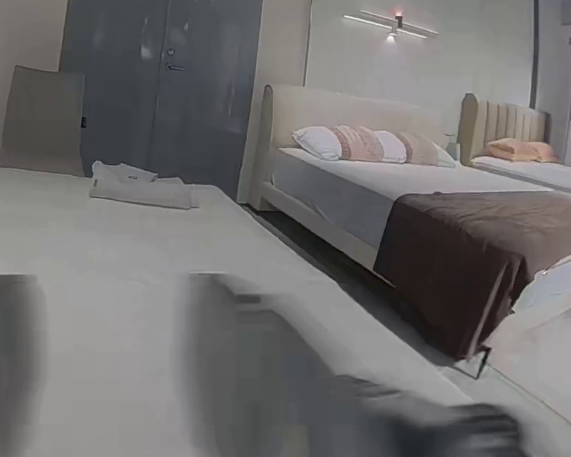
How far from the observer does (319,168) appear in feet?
8.348

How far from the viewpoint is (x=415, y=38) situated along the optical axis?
144.30 inches

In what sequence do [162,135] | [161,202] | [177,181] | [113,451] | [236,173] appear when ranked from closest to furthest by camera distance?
1. [113,451]
2. [161,202]
3. [177,181]
4. [162,135]
5. [236,173]

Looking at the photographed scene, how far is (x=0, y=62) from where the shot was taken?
2.082 metres

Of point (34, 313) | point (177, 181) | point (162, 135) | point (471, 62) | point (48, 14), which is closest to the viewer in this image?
point (34, 313)

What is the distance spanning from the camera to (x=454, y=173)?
2.970 m

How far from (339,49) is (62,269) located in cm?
315.6

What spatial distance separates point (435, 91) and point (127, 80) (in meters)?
2.983

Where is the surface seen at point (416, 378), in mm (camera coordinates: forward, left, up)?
(595, -201, -221)

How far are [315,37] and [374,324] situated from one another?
2.913 meters

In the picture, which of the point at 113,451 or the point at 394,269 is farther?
the point at 394,269

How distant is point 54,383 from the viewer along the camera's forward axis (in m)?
0.402

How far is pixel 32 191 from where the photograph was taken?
3.133ft

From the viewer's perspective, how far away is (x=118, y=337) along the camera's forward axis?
0.522m

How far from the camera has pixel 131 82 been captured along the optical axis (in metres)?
2.596

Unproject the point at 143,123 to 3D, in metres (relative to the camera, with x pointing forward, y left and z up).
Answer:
(2.743, 0.990, 0.729)

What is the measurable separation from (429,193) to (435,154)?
4.836ft

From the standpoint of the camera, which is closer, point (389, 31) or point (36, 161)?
point (36, 161)

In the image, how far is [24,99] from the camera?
62.97 inches

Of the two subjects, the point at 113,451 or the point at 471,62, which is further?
the point at 471,62

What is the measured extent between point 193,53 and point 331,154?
1.214 m

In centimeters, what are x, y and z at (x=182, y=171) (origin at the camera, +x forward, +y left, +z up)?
(302.2, 75.8, 42.1)

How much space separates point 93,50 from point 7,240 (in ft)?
7.366
